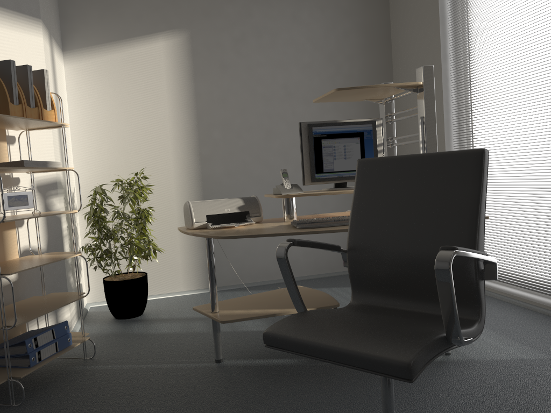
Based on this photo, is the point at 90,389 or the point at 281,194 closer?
the point at 90,389

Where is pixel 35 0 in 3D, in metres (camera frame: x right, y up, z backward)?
(-1.57, 1.34, -3.12)

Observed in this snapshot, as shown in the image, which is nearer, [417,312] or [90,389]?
[417,312]

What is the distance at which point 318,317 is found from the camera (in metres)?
1.51

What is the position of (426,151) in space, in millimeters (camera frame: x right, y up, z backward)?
(864, 311, -2720)

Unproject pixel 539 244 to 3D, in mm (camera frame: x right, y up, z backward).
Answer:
(1754, -252, -3171)

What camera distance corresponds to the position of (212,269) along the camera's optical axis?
2.58m

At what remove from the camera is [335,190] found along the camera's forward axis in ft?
9.35

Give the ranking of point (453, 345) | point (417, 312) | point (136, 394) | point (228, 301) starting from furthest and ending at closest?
point (228, 301) > point (136, 394) > point (417, 312) > point (453, 345)

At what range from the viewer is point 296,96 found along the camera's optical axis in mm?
4453

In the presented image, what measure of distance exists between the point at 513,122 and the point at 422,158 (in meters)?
2.19

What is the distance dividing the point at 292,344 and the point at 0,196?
2169 mm

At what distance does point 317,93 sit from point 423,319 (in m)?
3.26

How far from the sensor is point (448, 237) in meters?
1.56

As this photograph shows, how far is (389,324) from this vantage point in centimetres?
142

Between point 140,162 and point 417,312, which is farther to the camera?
point 140,162

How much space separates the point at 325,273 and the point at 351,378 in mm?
2292

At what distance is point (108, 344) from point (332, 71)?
308 centimetres

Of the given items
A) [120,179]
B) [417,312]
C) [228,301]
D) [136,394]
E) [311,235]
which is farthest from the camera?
[311,235]

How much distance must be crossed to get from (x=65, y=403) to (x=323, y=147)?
1903mm

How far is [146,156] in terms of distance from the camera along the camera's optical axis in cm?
413

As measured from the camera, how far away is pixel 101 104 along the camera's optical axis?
13.2ft

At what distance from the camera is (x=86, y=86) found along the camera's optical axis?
3.99 m
